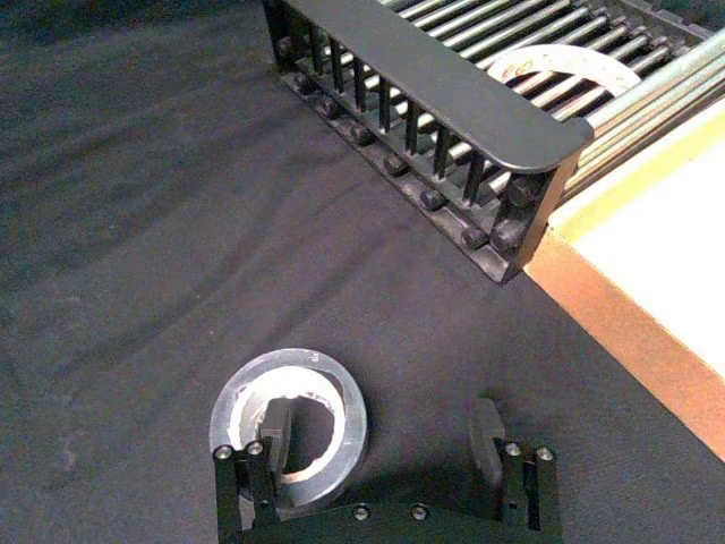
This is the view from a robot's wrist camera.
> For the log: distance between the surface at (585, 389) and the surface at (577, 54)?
approx. 0.210 m
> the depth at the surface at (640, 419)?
approx. 0.184 m
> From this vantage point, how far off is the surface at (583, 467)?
approx. 0.176 m
